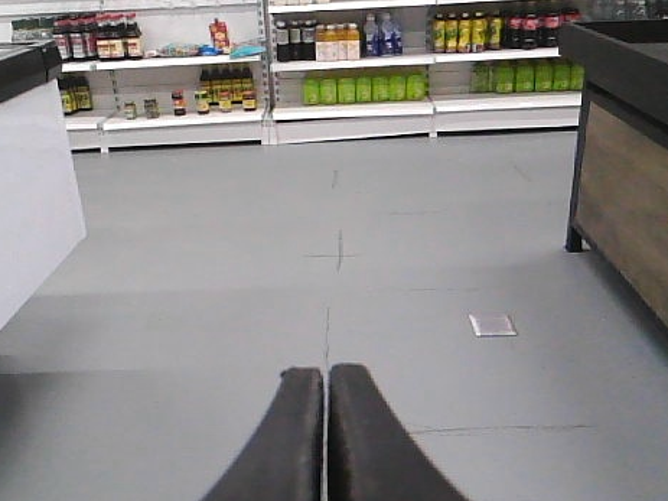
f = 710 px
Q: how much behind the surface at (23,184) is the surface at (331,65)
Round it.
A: ~8 ft.
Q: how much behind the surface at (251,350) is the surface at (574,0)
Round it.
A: ~7 ft.
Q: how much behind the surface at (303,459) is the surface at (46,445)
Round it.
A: ~5 ft.
